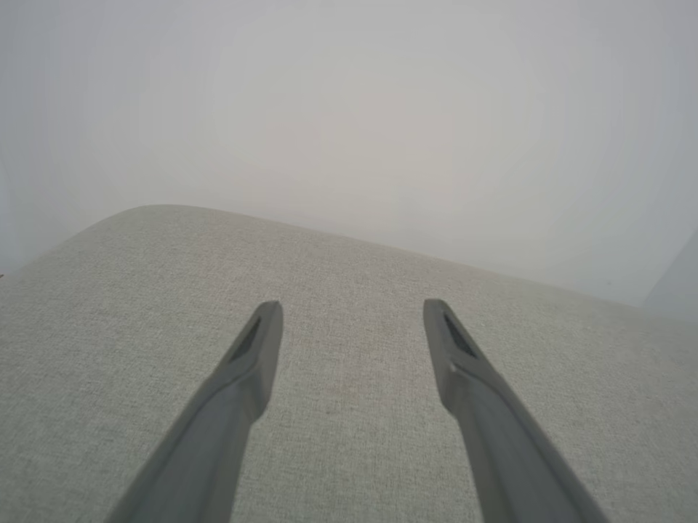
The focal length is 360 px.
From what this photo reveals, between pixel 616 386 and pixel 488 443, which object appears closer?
pixel 488 443

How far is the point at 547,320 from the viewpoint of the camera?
34.4 centimetres

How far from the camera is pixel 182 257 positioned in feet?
1.16

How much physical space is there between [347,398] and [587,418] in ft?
0.58

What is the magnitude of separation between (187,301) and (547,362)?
12.06 inches

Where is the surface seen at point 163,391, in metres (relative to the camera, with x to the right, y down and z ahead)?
(-0.118, 0.083, 0.230)

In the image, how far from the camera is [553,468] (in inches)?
2.13

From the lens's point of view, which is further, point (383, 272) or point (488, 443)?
point (383, 272)

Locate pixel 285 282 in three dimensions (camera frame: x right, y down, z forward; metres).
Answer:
(-0.060, 0.020, 0.339)

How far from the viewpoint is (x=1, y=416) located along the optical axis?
0.20 m

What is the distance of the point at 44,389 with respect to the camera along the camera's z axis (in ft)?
0.72

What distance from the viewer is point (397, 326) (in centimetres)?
30.6

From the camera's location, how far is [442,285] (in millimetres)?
371

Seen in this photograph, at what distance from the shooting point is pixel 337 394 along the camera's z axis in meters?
0.24

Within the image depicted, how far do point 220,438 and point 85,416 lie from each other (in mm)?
204

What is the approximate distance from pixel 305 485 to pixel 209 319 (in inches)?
5.73

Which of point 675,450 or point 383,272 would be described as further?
point 383,272

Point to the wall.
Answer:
(359, 108)
